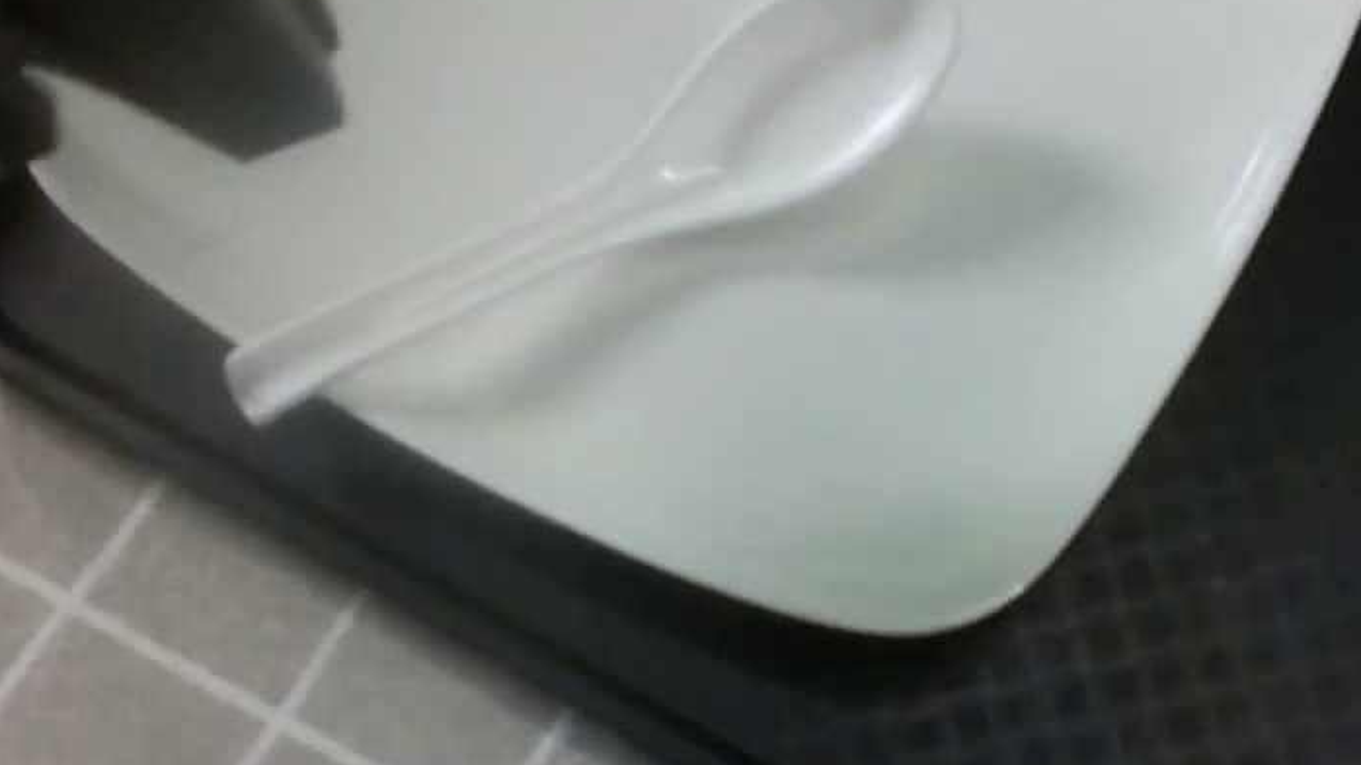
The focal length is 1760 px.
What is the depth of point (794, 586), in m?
0.35
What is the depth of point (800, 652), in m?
0.36
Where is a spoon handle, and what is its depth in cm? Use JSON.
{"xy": [285, 365], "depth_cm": 34.9}
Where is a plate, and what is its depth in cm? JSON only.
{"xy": [823, 399], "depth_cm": 36.7}
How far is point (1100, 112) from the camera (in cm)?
38.7
